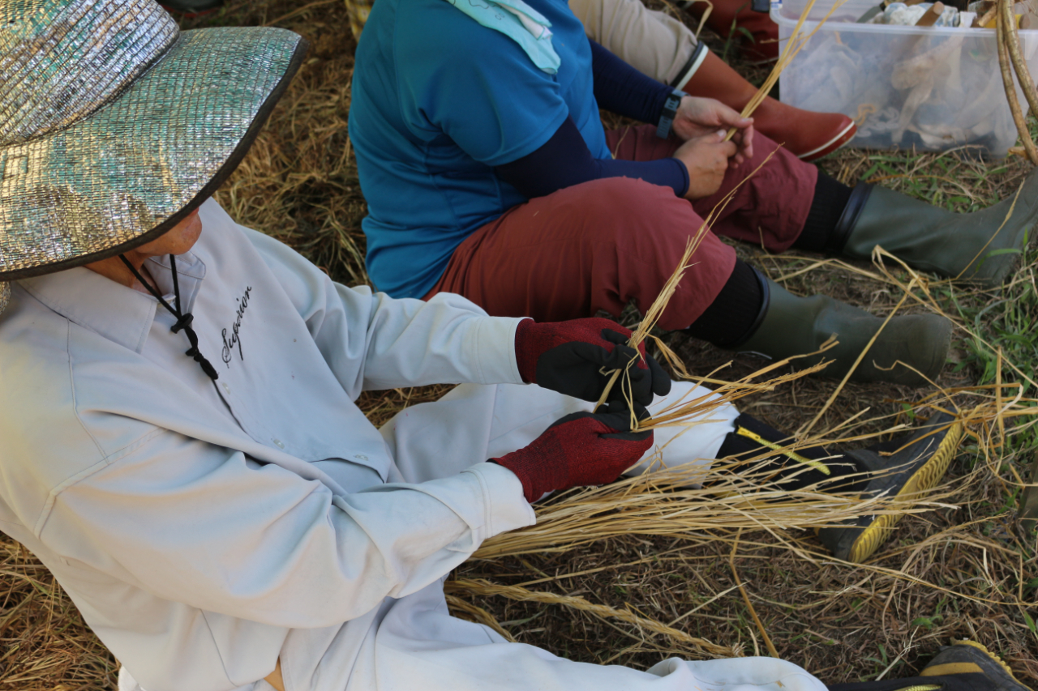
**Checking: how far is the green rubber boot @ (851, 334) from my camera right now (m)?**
1.42 metres

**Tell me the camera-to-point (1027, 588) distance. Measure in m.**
1.31 metres

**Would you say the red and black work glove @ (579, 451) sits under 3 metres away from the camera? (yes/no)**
yes

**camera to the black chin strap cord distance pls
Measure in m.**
0.97 metres

